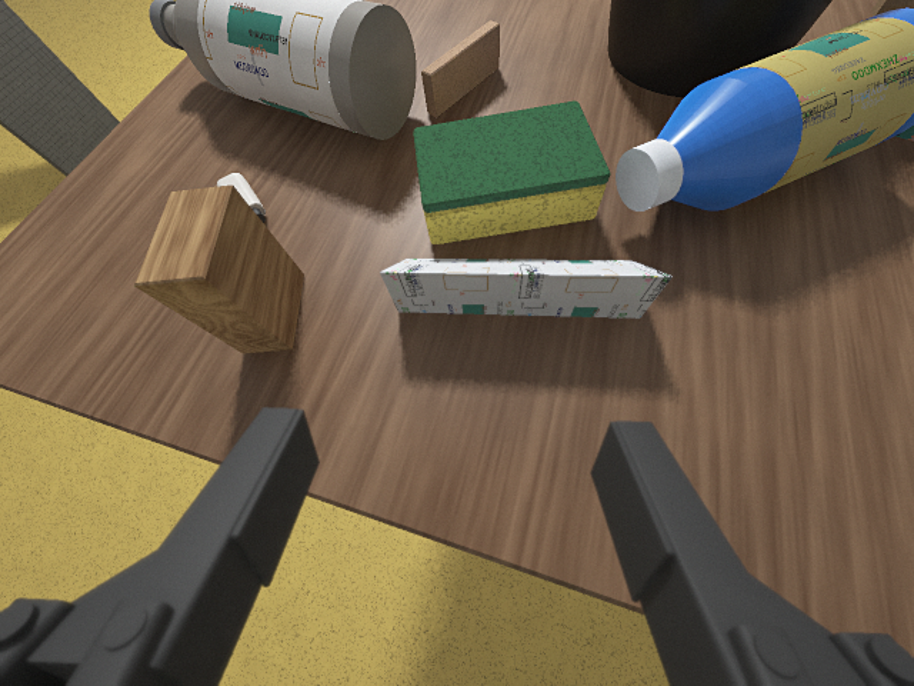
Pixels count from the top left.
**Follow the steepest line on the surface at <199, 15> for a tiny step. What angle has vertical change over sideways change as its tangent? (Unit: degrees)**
41

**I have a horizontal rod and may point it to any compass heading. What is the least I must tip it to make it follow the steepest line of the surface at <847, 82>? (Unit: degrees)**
29

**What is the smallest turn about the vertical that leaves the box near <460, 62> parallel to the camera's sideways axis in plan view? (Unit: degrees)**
49

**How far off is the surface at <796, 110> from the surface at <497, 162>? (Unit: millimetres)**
129

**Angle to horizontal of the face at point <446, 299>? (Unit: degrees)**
90

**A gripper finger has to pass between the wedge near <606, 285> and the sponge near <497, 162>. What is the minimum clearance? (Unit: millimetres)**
9

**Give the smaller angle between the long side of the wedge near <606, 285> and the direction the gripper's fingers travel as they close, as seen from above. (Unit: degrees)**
3

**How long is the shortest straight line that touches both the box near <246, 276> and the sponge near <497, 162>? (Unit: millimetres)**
76

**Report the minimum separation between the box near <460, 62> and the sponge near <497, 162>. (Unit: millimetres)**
53

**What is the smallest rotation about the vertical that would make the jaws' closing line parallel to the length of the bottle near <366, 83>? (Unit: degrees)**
27

